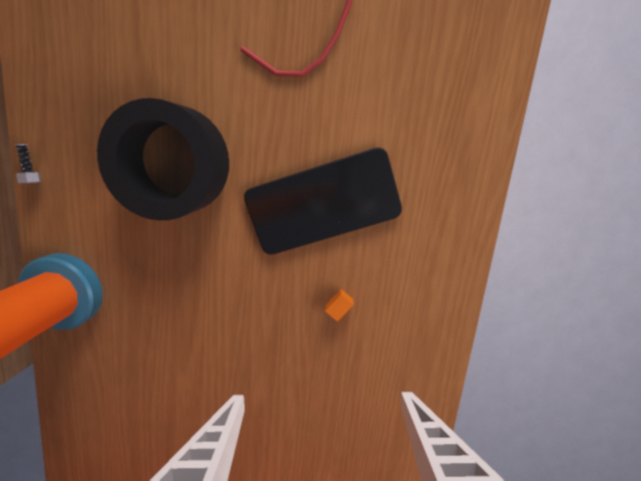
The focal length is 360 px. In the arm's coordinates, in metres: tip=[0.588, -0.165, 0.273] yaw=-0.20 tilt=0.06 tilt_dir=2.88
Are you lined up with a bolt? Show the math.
Bolt: pixel (26, 166)
Spot straight below the gripper: (334, 247)
Gap right in the picture ≈ -0.331 m
Gap up in the picture ≈ 0.093 m
Picture right, in the arm's axes = (cos(yaw), sin(yaw)) = (cos(-0.20), sin(-0.20)) = (0.980, -0.199)
Picture up, in the arm's axes = (-sin(yaw), cos(yaw)) = (0.199, 0.980)
Move = gap right * picture right + gap up * picture up = -0.331 * (0.980, -0.199) + 0.093 * (0.199, 0.980) = (-0.306, 0.157) m
Goal = tip + move = (0.588, -0.165) + (-0.306, 0.157) = (0.282, -0.008) m
Distance to move = sqrt((-0.306)^2 + 0.157^2) = 0.344 m
Lined up (within 0.02 m)? 0.344 >= 0.02, so no
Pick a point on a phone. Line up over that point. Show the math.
Phone: pixel (324, 201)
Spot straight below the gripper: (334, 247)
Gap right in the picture ≈ -0.011 m
Gap up in the picture ≈ 0.052 m
Picture right, in the arm's axes = (cos(yaw), sin(yaw)) = (cos(-0.20), sin(-0.20)) = (0.980, -0.199)
Picture up, in the arm's axes = (-sin(yaw), cos(yaw)) = (0.199, 0.980)
Move = gap right * picture right + gap up * picture up = -0.011 * (0.980, -0.199) + 0.052 * (0.199, 0.980) = (0.000, 0.053) m
Goal = tip + move = (0.588, -0.165) + (0.000, 0.053) = (0.588, -0.112) m
Distance to move = sqrt(0.000^2 + 0.053^2) = 0.053 m
Already lined up (within 0.02 m)? 0.053 >= 0.02, so no
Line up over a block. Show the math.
Block: pixel (339, 305)
Spot straight below the gripper: (334, 247)
Gap right in the picture ≈ 0.004 m
Gap up in the picture ≈ -0.061 m
Picture right, in the arm's axes = (cos(yaw), sin(yaw)) = (cos(-0.20), sin(-0.20)) = (0.980, -0.199)
Picture up, in the arm's axes = (-sin(yaw), cos(yaw)) = (0.199, 0.980)
Move = gap right * picture right + gap up * picture up = 0.004 * (0.980, -0.199) + (-0.061) * (0.199, 0.980) = (-0.008, -0.061) m
Goal = tip + move = (0.588, -0.165) + (-0.008, -0.061) = (0.580, -0.226) m
Distance to move = sqrt((-0.008)^2 + (-0.061)^2) = 0.062 m
Already lined up (within 0.02 m)? 0.062 >= 0.02, so no
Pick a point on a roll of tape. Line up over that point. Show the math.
Roll of tape: pixel (130, 166)
Spot straight below the gripper: (334, 247)
Gap right in the picture ≈ -0.206 m
Gap up in the picture ≈ 0.092 m
Picture right, in the arm's axes = (cos(yaw), sin(yaw)) = (cos(-0.20), sin(-0.20)) = (0.980, -0.199)
Picture up, in the arm's axes = (-sin(yaw), cos(yaw)) = (0.199, 0.980)
Move = gap right * picture right + gap up * picture up = -0.206 * (0.980, -0.199) + 0.092 * (0.199, 0.980) = (-0.184, 0.131) m
Goal = tip + move = (0.588, -0.165) + (-0.184, 0.131) = (0.404, -0.034) m
Distance to move = sqrt((-0.184)^2 + 0.131^2) = 0.226 m
Already lined up (within 0.02 m)? 0.226 >= 0.02, so no
